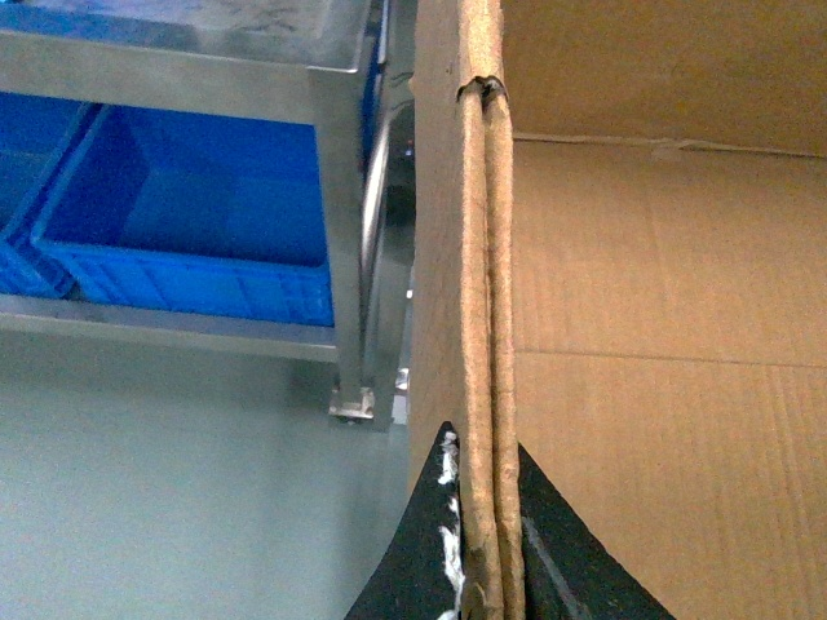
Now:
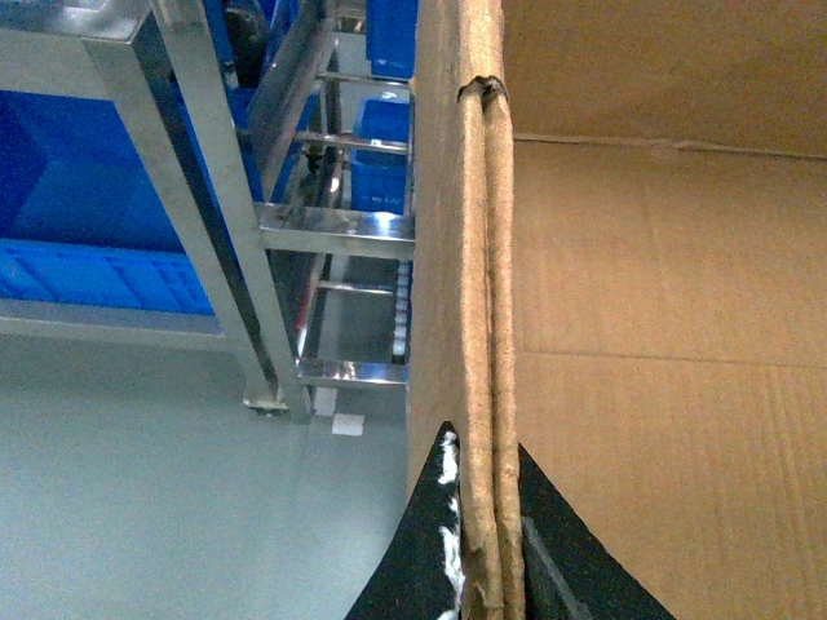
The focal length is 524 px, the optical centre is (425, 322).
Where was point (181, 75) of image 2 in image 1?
[395, 103]
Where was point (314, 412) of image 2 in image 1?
[392, 421]
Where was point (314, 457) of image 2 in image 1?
[395, 466]
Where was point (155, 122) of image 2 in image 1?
[352, 145]
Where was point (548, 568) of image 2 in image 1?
on the gripper
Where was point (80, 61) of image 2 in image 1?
[300, 88]
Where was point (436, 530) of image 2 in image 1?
on the gripper
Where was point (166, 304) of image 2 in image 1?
[277, 314]
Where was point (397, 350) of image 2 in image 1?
hidden
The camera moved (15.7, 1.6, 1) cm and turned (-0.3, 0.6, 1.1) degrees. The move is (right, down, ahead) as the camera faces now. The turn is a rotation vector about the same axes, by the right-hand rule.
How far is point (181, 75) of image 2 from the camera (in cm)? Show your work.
Same point in image 1: (395, 103)
Lens distortion: small
Corrected for the turn = (395, 103) rotated by (0.3, -0.6, -1.1) degrees = (385, 100)
Parallax in x = 385 − 181 = 204 px
Pixels from centre = 385 − 425 = -40 px
Depth = (focal length × move right − pixels from centre × move ahead) / parallax = (524 × 15.7 − (-40) × 1) / 204 = (8226.8 − (-40)) / 204 = 8266.8 / 204 = 40.5 cm
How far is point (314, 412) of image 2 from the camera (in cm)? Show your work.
Same point in image 1: (392, 421)
Lens distortion: small
Corrected for the turn = (392, 421) rotated by (0.3, -0.6, -1.1) degrees = (388, 419)
Parallax in x = 388 − 314 = 74 px
Pixels from centre = 388 − 425 = -37 px
Depth = (focal length × move right − pixels from centre × move ahead) / parallax = (524 × 15.7 − (-37) × 1) / 74 = (8226.8 − (-37)) / 74 = 8263.8 / 74 = 111.7 cm
